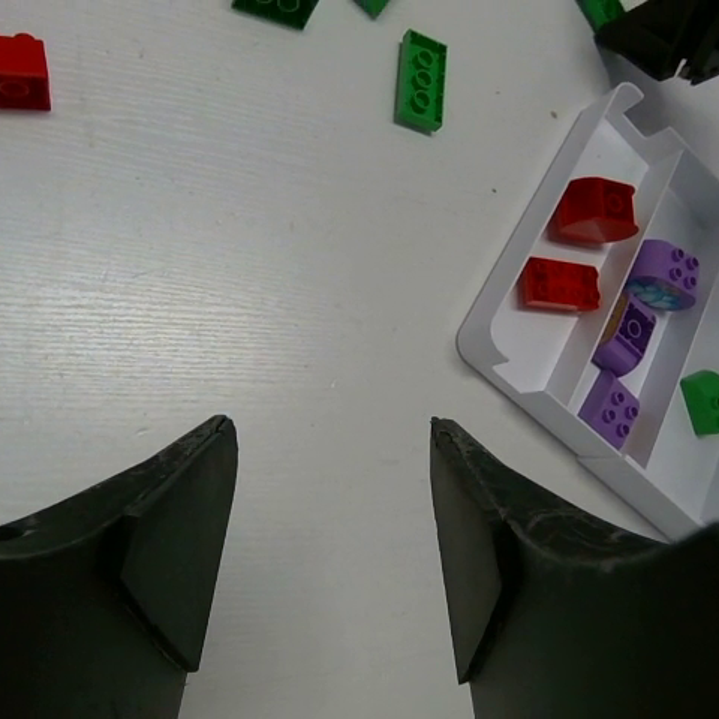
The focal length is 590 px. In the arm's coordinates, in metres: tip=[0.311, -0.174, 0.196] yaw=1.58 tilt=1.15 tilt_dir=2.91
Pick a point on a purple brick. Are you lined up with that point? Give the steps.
Purple brick: at (611, 411)
Where the gripper would land, going straight down: (184, 458)
Gap right in the image ~ 0.284 m
Gap up in the image ~ 0.037 m
Image right, in the arm's axes = (cos(yaw), sin(yaw)) = (cos(1.58), sin(1.58)) = (-0.009, 1.000)
Image up, in the arm's axes = (-sin(yaw), cos(yaw)) = (-1.000, -0.009)
Move = gap right * image right + gap up * image up = 0.284 * (-0.009, 1.000) + 0.037 * (-1.000, -0.009) = (-0.040, 0.284) m
Target = tip + move = (0.311, -0.174) + (-0.040, 0.284) = (0.271, 0.110) m
Length of the move = sqrt((-0.040)**2 + 0.284**2) = 0.287 m
Lined up (within 0.02 m)? 0.287 >= 0.02, so no
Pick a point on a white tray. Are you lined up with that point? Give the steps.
White tray: at (685, 480)
Where the gripper would land, going straight down: (184, 458)
Gap right in the image ~ 0.388 m
Gap up in the image ~ -0.011 m
Image right, in the arm's axes = (cos(yaw), sin(yaw)) = (cos(1.58), sin(1.58)) = (-0.009, 1.000)
Image up, in the arm's axes = (-sin(yaw), cos(yaw)) = (-1.000, -0.009)
Move = gap right * image right + gap up * image up = 0.388 * (-0.009, 1.000) + (-0.011) * (-1.000, -0.009) = (0.008, 0.388) m
Target = tip + move = (0.311, -0.174) + (0.008, 0.388) = (0.319, 0.214) m
Length of the move = sqrt(0.008**2 + 0.388**2) = 0.388 m
Lined up (within 0.02 m)? 0.388 >= 0.02, so no
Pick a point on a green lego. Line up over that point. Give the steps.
Green lego: at (421, 68)
Where the gripper would land, going straight down: (184, 458)
Gap right in the image ~ 0.139 m
Gap up in the image ~ 0.268 m
Image right, in the arm's axes = (cos(yaw), sin(yaw)) = (cos(1.58), sin(1.58)) = (-0.009, 1.000)
Image up, in the arm's axes = (-sin(yaw), cos(yaw)) = (-1.000, -0.009)
Move = gap right * image right + gap up * image up = 0.139 * (-0.009, 1.000) + 0.268 * (-1.000, -0.009) = (-0.269, 0.137) m
Target = tip + move = (0.311, -0.174) + (-0.269, 0.137) = (0.042, -0.037) m
Length of the move = sqrt((-0.269)**2 + 0.137**2) = 0.302 m
Already lined up (within 0.02 m)? 0.302 >= 0.02, so no
